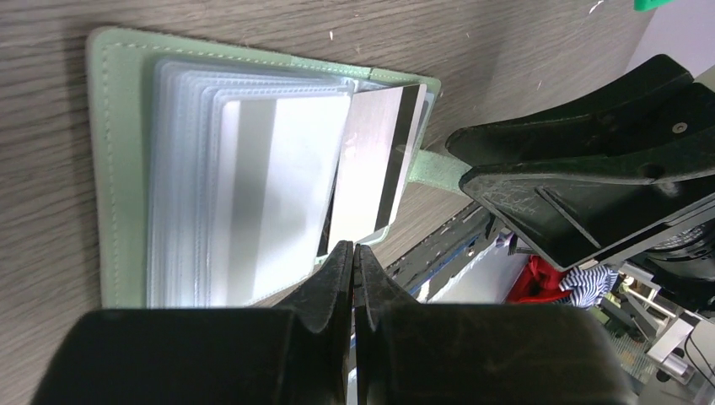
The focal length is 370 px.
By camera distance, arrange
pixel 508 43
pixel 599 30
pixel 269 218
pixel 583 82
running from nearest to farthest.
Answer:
pixel 269 218 < pixel 508 43 < pixel 599 30 < pixel 583 82

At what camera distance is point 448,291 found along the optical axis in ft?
1.399

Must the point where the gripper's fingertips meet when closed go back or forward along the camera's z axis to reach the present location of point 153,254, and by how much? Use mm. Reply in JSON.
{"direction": "back", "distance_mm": 33}

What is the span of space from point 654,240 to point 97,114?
0.780 feet

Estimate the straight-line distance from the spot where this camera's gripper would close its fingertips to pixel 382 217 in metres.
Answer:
0.066

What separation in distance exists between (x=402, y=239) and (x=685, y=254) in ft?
0.553

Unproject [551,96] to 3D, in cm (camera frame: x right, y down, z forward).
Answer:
(19.2, -10.7, 35.7)

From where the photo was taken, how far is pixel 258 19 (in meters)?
0.111

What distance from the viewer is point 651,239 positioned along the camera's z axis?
17.9cm

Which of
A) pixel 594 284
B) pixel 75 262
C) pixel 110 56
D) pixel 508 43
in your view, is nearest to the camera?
pixel 110 56

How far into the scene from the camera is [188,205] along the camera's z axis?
4.43 inches

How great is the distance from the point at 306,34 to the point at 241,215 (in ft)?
0.220

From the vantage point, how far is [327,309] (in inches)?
3.13

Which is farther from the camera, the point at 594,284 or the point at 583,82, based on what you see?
the point at 594,284

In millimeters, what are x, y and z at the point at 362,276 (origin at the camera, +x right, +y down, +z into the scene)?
(1, 20, 103)

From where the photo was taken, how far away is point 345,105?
0.137 m

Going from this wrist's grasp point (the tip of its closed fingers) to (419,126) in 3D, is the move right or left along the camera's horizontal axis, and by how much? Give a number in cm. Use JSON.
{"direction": "right", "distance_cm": 3.6}

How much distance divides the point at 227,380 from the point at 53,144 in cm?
9.3

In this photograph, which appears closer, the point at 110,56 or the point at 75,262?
the point at 110,56

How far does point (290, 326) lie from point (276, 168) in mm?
97

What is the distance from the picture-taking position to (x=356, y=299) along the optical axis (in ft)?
0.291

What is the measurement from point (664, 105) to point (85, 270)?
0.263 meters

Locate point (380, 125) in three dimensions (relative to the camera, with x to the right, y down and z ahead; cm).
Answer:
(1.1, -3.7, 16.9)

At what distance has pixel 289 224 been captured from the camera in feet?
0.484

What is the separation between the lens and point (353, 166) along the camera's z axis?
0.558 ft

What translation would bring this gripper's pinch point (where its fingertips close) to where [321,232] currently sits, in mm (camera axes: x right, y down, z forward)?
(-14, -5, 22)

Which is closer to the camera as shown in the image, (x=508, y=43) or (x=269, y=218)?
(x=269, y=218)
